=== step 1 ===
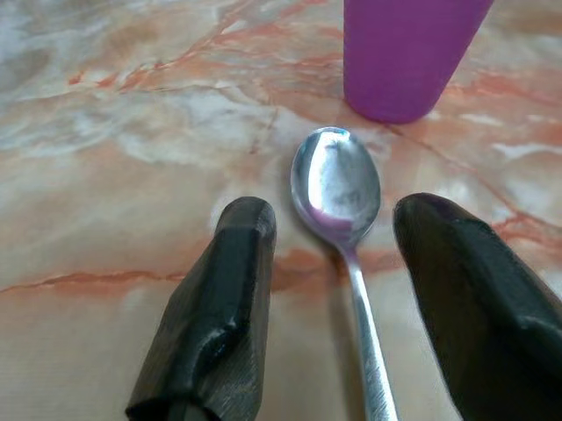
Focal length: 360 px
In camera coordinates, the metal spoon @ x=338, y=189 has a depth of 15.4 centimetres.
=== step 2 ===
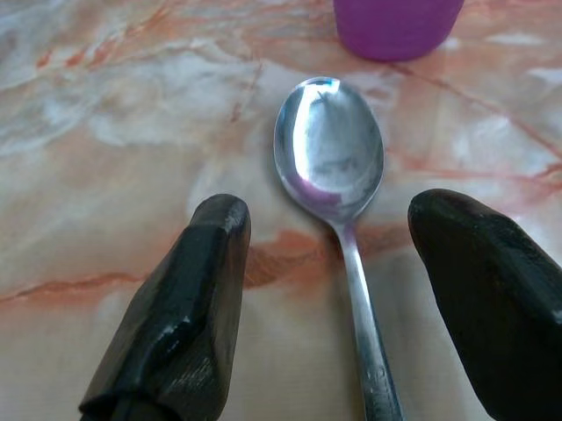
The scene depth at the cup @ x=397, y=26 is 13.9 centimetres.
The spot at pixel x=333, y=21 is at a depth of 18.1 centimetres.
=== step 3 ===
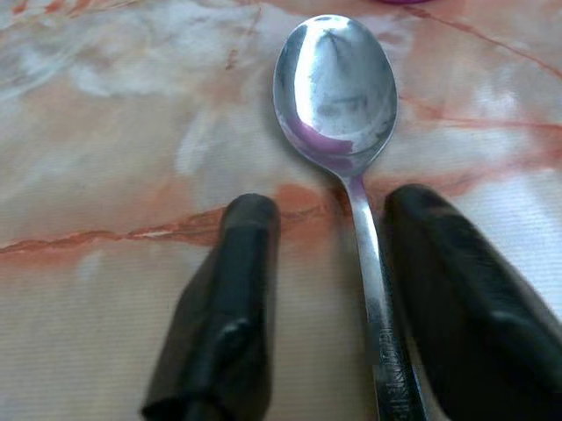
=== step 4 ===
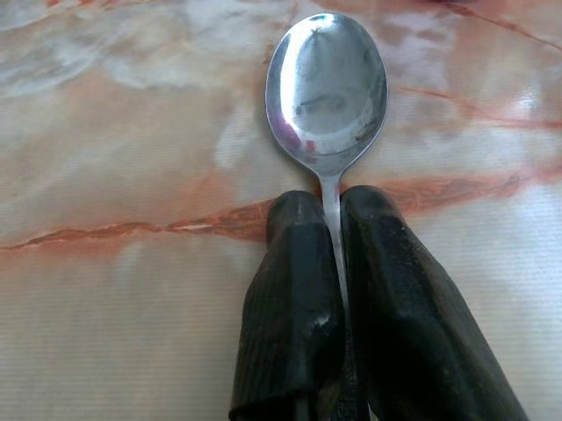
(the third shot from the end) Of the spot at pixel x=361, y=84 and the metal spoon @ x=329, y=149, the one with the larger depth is the spot at pixel x=361, y=84.
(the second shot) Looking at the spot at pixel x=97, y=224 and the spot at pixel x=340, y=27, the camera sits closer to the spot at pixel x=97, y=224.
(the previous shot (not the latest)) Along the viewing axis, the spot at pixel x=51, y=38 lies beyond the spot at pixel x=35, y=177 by 4.4 centimetres.
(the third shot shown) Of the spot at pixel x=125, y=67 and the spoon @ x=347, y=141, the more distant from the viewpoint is the spot at pixel x=125, y=67.
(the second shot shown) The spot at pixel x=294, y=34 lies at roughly 17.6 centimetres from the camera.
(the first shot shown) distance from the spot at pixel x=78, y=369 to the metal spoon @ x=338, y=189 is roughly 11.7 centimetres
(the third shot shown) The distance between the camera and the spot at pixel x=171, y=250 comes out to 10.6 centimetres.
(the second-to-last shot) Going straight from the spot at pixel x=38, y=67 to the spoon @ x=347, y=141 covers 14.6 centimetres.
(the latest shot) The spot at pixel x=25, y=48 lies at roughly 16.8 centimetres from the camera.
